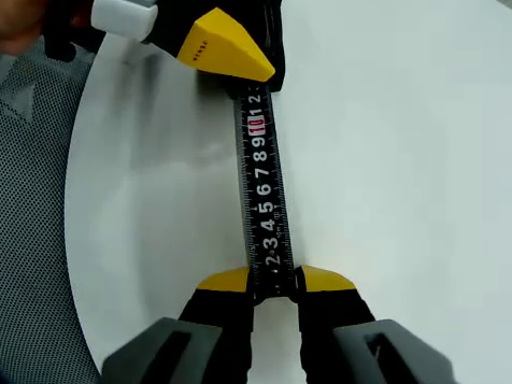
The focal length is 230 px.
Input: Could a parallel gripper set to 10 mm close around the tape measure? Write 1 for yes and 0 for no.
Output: 0
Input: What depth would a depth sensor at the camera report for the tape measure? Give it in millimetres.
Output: 116 mm
